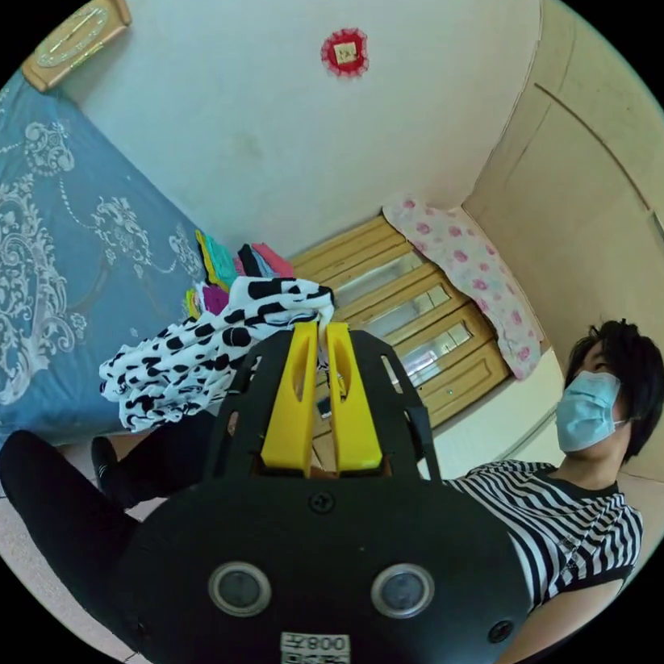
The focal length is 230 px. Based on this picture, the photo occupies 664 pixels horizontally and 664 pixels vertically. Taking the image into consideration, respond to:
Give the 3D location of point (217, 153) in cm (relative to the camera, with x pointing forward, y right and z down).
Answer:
(85.2, -58.1, -92.0)

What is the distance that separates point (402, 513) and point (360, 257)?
83.60 inches

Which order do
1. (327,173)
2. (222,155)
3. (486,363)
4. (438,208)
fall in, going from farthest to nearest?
1. (438,208)
2. (486,363)
3. (327,173)
4. (222,155)

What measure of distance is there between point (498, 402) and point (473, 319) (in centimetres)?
74.4

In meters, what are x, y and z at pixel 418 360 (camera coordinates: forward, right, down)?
(1.802, 0.720, 0.234)

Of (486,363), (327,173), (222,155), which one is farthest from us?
(486,363)

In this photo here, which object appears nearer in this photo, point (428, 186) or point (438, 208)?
point (428, 186)

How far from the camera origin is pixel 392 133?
1.190 meters

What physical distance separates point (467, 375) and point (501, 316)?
22.75 inches

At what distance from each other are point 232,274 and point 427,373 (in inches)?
63.62

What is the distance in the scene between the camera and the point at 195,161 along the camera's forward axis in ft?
2.699

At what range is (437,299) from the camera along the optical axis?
188.6 centimetres

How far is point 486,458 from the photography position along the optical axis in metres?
1.458

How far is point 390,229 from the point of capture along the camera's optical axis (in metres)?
2.050

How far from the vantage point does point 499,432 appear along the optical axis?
4.902 feet

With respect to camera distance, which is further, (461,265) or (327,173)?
(461,265)

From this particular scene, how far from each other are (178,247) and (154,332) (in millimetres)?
564

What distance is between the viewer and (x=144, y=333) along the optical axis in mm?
493

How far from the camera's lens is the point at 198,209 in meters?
1.100

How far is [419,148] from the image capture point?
1.398m

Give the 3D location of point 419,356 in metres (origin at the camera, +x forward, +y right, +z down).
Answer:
(1.810, 0.730, 0.201)

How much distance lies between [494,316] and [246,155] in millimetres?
2102
